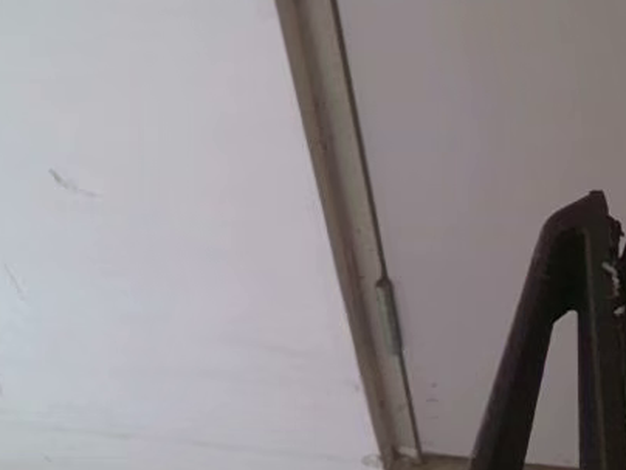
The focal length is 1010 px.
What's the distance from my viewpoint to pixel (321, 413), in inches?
43.1
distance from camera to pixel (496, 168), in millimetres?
829
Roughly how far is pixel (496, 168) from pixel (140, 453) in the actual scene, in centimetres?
62.9
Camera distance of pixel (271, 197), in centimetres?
88.2
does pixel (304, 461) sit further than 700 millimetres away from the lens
Yes
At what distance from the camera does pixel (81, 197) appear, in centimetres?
94.4
